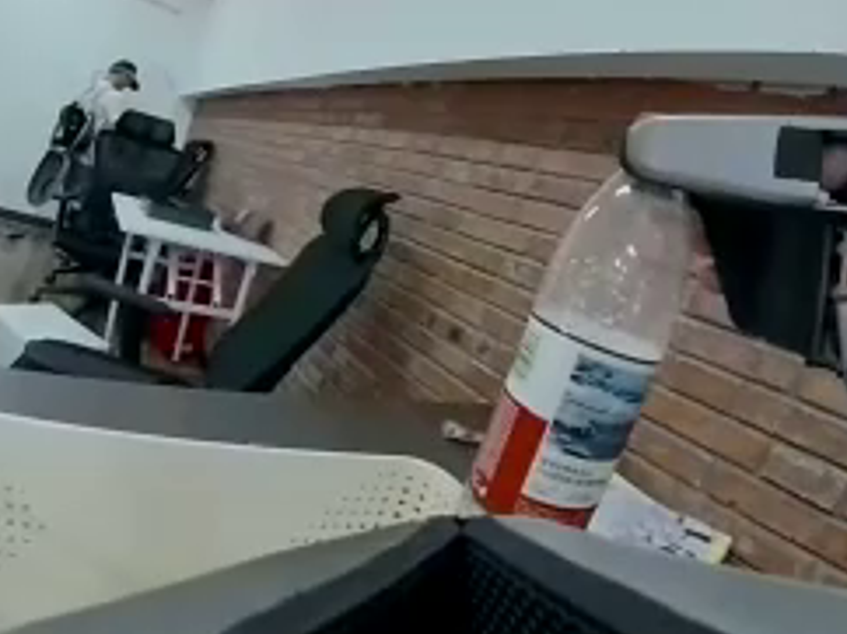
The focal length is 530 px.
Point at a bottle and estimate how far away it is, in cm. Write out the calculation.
Location: (610, 295)
Edges: (525, 330), (649, 377)
Size in pixels = √((649 - 525)² + (377 - 330)²) = 133 px
Physical size ≈ 5.8 cm
Distance = focal length × physical size / size in pixels = 530 × 5.8 / 133 = 23.1 cm
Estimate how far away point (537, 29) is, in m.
0.976
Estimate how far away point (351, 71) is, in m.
1.591
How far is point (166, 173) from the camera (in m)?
2.954
